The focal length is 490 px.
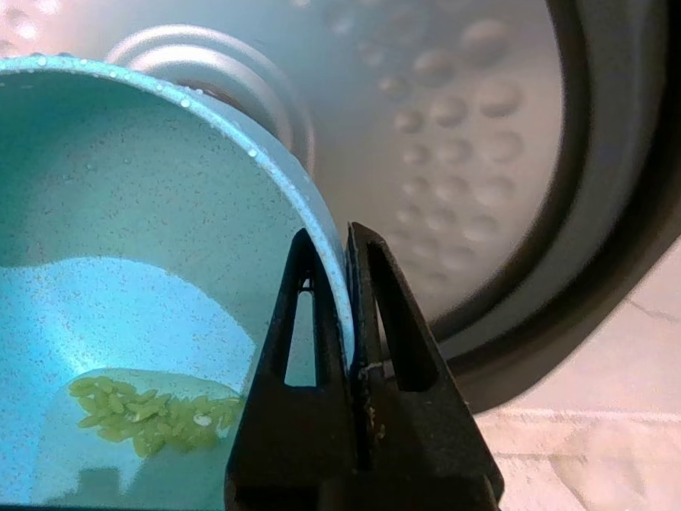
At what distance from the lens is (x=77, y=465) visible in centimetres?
13.0

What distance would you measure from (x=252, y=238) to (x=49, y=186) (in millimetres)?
57

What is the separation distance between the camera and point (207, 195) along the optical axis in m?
0.132

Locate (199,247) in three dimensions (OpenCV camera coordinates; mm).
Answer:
(-41, -2, 140)

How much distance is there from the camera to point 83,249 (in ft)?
0.449

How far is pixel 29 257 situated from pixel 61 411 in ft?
0.154

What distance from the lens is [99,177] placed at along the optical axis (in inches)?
5.03

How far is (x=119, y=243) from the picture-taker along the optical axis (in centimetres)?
13.8

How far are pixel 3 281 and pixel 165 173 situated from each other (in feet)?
0.184

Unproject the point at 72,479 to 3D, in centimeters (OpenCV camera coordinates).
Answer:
(-7.5, 6.2, 12.8)

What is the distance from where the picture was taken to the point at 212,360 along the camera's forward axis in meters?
0.151

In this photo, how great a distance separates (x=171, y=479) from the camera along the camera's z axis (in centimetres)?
13.5

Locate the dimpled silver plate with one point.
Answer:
(457, 122)

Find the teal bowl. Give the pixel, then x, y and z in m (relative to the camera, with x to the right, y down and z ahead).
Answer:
(30, 289), at (-0.091, 0.010, 0.135)

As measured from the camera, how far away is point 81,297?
141 mm
